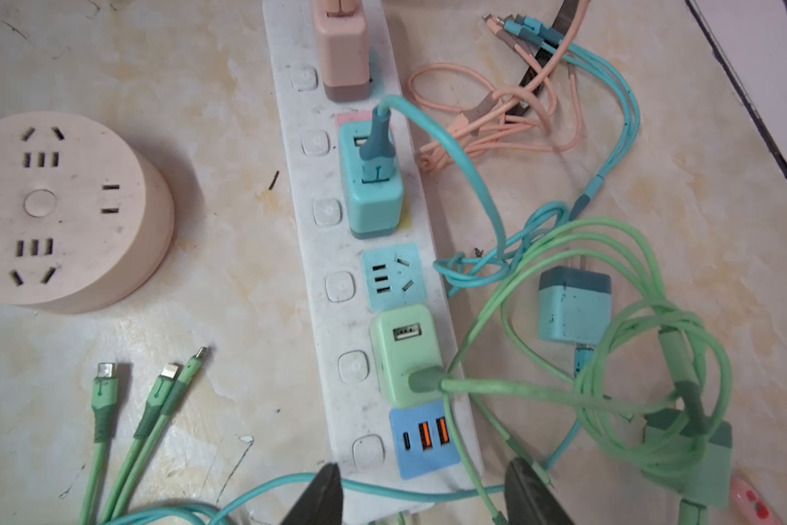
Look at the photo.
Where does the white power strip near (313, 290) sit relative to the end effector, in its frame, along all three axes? 64 millimetres left; 2 millimetres up; 107 millimetres forward
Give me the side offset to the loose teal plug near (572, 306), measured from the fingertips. 93 millimetres right
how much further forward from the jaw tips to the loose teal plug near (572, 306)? 129 millimetres
